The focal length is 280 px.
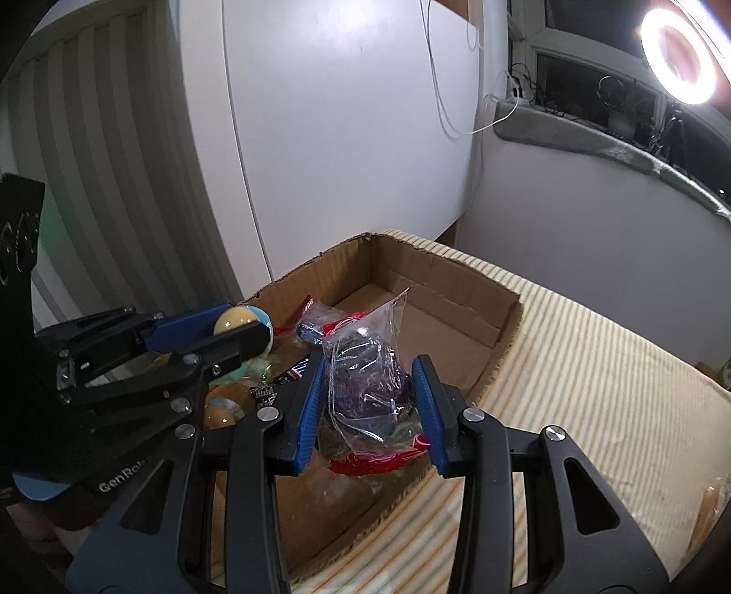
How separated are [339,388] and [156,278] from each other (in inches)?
12.49

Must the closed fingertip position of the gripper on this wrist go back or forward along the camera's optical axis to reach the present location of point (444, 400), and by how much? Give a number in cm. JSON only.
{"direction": "back", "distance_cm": 4.7}

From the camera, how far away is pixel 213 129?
0.16 meters

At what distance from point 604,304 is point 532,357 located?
2.030 feet

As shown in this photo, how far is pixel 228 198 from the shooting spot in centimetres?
19.9

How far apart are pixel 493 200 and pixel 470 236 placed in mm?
134

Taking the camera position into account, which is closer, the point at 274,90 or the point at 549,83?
the point at 274,90

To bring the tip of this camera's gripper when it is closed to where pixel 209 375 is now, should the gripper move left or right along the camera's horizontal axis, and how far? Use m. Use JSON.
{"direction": "left", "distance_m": 0.063}

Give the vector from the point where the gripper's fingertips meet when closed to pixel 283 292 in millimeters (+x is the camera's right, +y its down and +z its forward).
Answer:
(-70, -34, 97)

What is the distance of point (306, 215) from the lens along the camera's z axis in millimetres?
288

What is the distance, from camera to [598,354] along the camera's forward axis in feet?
0.69

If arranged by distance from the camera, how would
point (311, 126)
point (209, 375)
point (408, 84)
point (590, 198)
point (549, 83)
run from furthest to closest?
point (549, 83) > point (590, 198) > point (408, 84) > point (311, 126) > point (209, 375)

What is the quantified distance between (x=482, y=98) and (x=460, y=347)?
62.7cm

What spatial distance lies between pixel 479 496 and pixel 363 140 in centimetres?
34.8

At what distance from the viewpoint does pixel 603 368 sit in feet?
0.64

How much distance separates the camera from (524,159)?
1.795 ft

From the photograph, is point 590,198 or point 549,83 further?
point 549,83

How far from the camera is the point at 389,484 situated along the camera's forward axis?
14.8 cm

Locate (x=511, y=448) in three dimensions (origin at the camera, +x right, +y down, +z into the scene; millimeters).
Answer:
(40, 44, 61)

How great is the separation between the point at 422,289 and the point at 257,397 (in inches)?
6.80

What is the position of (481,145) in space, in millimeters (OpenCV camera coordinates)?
(287, -358, 598)

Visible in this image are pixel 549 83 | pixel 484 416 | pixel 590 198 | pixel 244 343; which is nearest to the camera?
pixel 484 416

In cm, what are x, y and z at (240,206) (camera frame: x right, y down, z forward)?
(-10.5, -6.9, 21.2)

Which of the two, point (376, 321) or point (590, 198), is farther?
point (590, 198)

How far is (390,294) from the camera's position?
28.6 cm

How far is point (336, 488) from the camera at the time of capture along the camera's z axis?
0.15m

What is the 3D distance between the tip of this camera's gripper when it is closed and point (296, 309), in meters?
0.13
